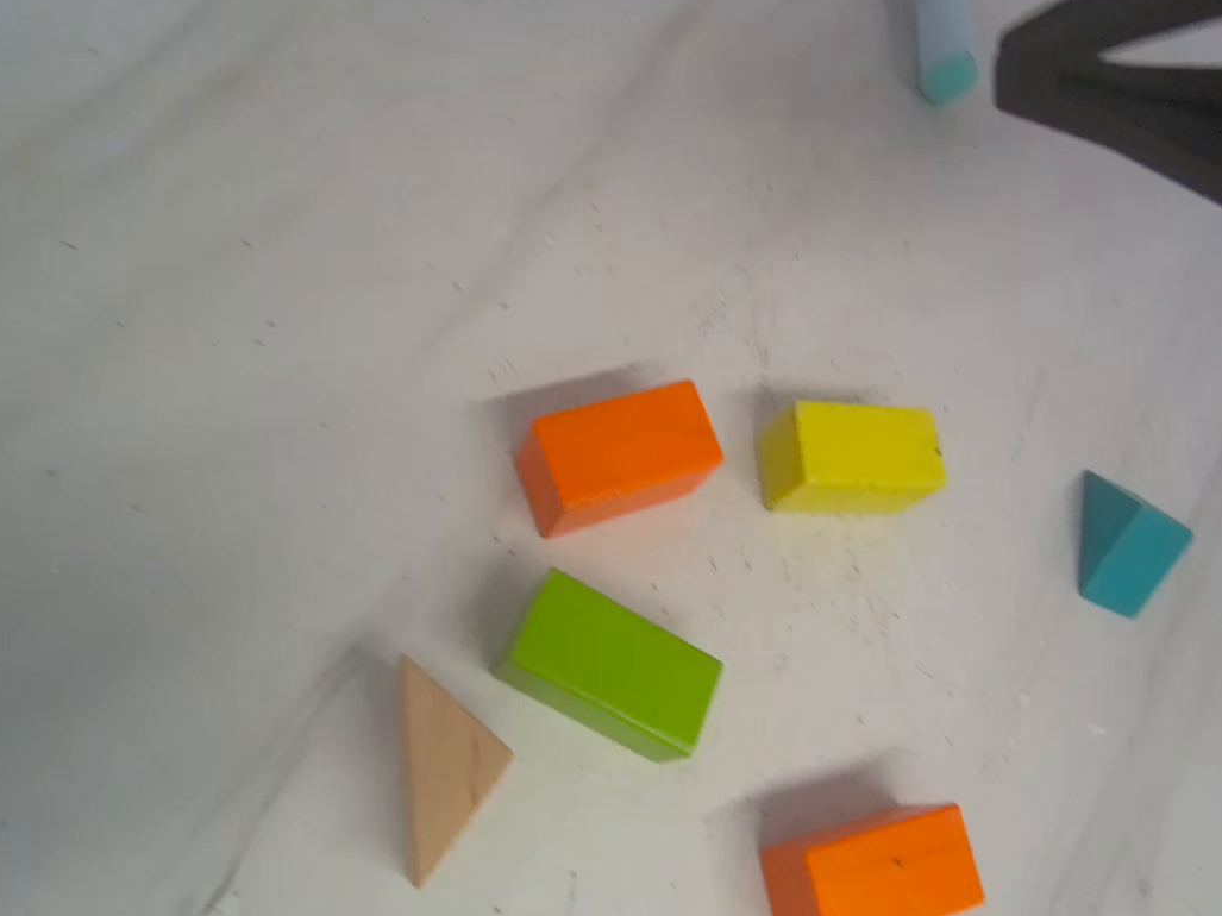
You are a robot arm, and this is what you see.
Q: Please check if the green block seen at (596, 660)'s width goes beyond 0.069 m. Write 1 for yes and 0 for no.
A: 0
